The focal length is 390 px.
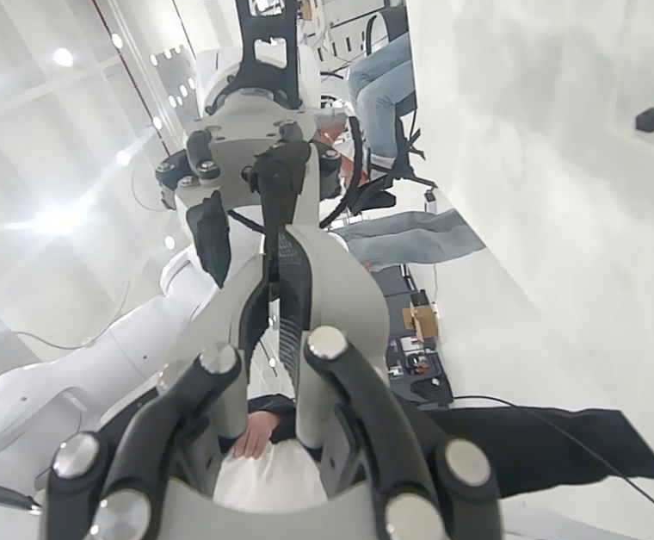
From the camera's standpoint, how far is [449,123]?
0.355 m

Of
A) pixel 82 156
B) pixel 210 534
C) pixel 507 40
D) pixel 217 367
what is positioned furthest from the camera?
pixel 82 156

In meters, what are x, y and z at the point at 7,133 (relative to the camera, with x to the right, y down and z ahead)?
(-3.895, -1.651, 4.041)

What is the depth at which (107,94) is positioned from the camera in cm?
547.5

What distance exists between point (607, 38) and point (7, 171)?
223.44 inches

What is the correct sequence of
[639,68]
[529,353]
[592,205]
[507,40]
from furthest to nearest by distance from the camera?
[529,353]
[507,40]
[592,205]
[639,68]

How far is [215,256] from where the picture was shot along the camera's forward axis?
142mm

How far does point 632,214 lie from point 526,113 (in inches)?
3.34

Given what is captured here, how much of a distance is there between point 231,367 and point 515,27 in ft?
0.742

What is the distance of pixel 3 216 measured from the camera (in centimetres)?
397.7

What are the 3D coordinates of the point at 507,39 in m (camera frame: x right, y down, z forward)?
(0.096, -0.126, 0.219)

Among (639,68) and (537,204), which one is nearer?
(639,68)

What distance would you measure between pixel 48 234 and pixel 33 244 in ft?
0.771

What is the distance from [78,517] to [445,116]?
384 mm

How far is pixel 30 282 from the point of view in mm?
4249

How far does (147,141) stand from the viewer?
6.169 metres

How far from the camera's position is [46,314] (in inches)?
173.97

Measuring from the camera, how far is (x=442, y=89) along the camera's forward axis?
13.69 inches

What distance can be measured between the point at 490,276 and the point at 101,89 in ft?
19.767

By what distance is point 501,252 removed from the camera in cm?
30.8

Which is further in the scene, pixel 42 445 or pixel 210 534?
pixel 42 445

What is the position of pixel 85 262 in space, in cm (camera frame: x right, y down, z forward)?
(-345.6, -10.6, 498.3)

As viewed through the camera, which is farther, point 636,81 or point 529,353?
point 529,353
